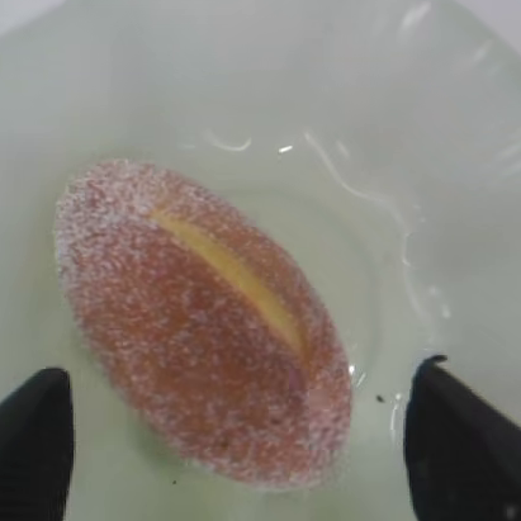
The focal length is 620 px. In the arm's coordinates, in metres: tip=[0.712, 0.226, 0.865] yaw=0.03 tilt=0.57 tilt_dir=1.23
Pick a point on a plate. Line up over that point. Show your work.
Plate: pixel (483, 218)
Going straight down, the gripper lands at: (195, 393)
Offset right in the image ≈ 0.106 m
Offset up in the image ≈ 0.058 m
Image right, in the arm's axes = (cos(yaw), sin(yaw)) = (cos(0.03), sin(0.03)) = (1.000, 0.030)
Image up, in the arm's axes = (-sin(yaw), cos(yaw)) = (-0.030, 1.000)
Move = offset right × image right + offset up × image up = 0.106 × (1.000, 0.030) + 0.058 × (-0.030, 1.000) = (0.104, 0.061) m
Goal = tip + move = (0.712, 0.226) + (0.104, 0.061) = (0.816, 0.287) m
Distance to move = √(0.104² + 0.061²) = 0.121 m
Lined up already (within 0.02 m)? 0.121 ≥ 0.02, so no
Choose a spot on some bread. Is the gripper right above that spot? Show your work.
Bread: pixel (203, 318)
Going straight down, the gripper lands at: (195, 393)
Offset right in the image ≈ 0.001 m
Offset up in the image ≈ 0.020 m
Image right, in the arm's axes = (cos(yaw), sin(yaw)) = (cos(0.03), sin(0.03)) = (1.000, 0.030)
Image up, in the arm's axes = (-sin(yaw), cos(yaw)) = (-0.030, 1.000)
Move = offset right × image right + offset up × image up = 0.001 × (1.000, 0.030) + 0.020 × (-0.030, 1.000) = (0.000, 0.020) m
Goal = tip + move = (0.712, 0.226) + (0.000, 0.020) = (0.712, 0.246) m
Distance to move = √(0.000² + 0.020²) = 0.02000 m
Lined up (within 0.02 m)? 0.02000 ≥ 0.02, so no
